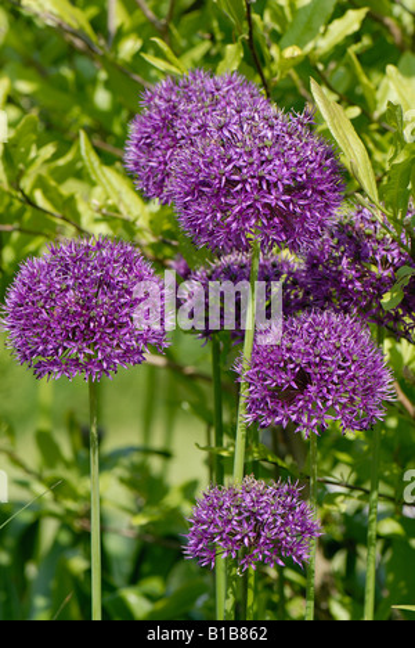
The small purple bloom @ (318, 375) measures 82 mm across.
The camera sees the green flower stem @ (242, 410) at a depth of 768 mm.
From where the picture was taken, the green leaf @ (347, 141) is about 741 mm away.
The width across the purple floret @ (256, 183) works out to 96 mm.
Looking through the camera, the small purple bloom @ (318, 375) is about 737 mm away.
